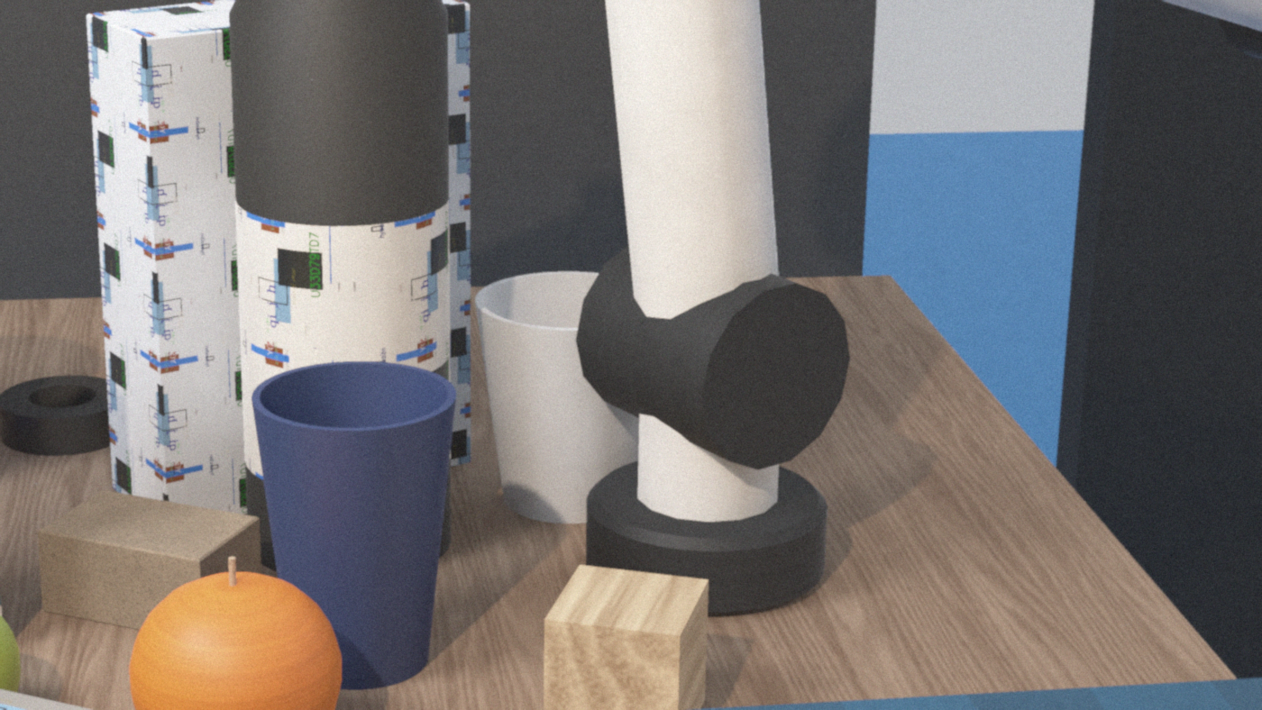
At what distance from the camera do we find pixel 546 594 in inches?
39.48

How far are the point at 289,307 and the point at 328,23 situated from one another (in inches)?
4.65

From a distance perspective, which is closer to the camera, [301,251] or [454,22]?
[301,251]

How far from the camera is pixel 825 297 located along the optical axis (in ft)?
3.179

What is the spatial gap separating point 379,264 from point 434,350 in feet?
0.168

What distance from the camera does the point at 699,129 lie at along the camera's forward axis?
92.7 cm

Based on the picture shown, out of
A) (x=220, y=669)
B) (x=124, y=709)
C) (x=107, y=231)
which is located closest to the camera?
(x=220, y=669)

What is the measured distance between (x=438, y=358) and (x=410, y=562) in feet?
0.417

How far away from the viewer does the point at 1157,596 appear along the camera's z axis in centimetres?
101.2

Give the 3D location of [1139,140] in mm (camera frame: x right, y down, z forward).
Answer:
(508, -214, 2405)

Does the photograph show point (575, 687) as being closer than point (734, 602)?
Yes

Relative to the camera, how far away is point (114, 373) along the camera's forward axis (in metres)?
1.075

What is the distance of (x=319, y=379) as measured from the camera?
3.075ft

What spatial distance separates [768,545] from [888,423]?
239 millimetres

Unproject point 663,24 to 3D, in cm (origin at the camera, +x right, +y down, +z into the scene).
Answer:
(1.2, -12.5, 91.2)

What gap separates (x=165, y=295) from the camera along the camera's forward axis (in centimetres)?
102.2

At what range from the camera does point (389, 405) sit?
3.092 ft

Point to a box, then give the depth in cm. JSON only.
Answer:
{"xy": [137, 555], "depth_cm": 95.1}
